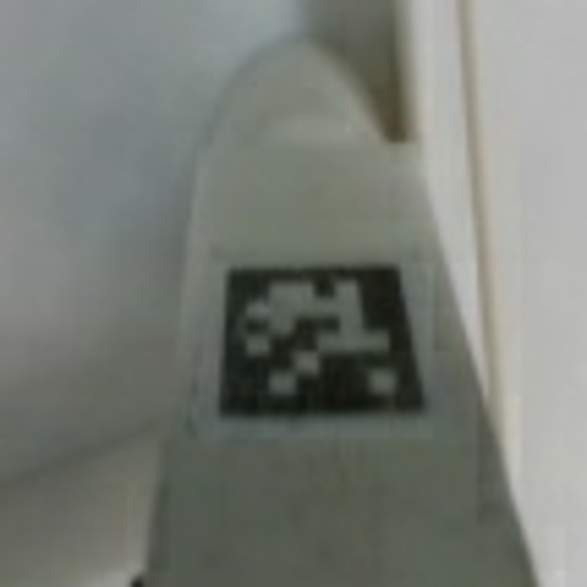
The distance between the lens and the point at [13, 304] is 151 mm.
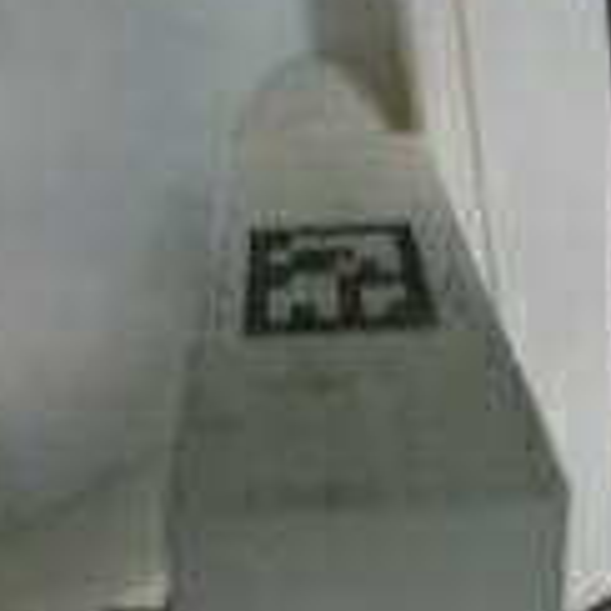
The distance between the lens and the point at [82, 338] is 149 mm.
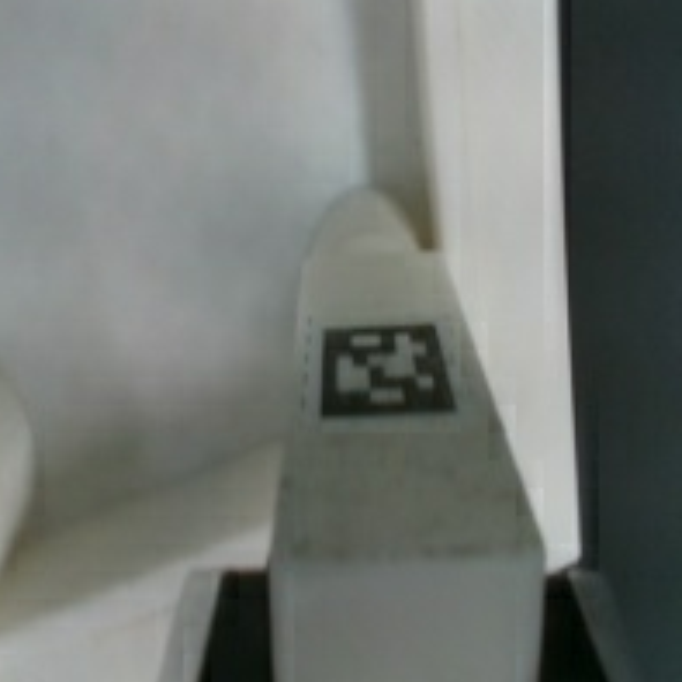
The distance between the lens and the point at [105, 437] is 157 mm.
